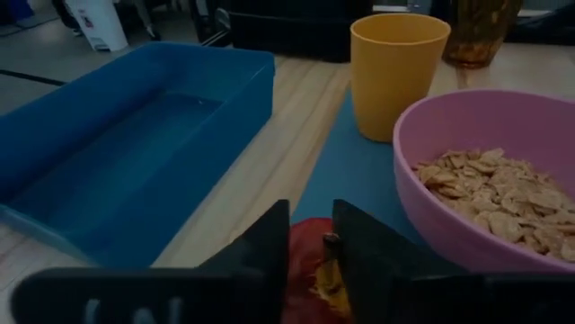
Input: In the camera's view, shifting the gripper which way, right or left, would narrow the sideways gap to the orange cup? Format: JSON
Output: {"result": "right"}
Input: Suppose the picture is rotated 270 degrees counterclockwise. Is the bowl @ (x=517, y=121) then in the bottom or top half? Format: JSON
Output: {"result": "bottom"}
